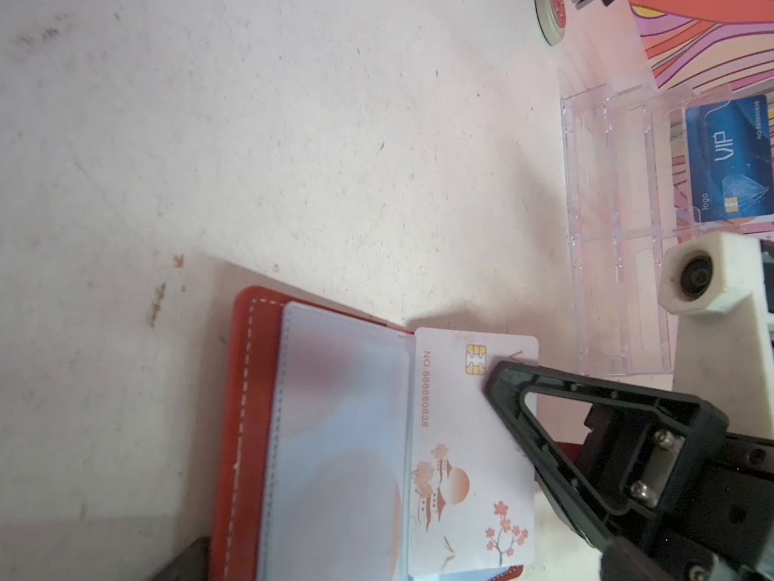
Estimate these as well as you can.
<question>Find the depth of the pale credit card at (470, 468). Roughly is fine.</question>
<answer>Approx. 15 cm</answer>
<question>what length is the blue credit card at (729, 128)
Roughly is fine.</question>
<answer>Approx. 8 cm</answer>
<question>What's the camera's distance to the blue credit card at (729, 128)? Roughly is fine.</question>
<answer>Approx. 30 cm</answer>
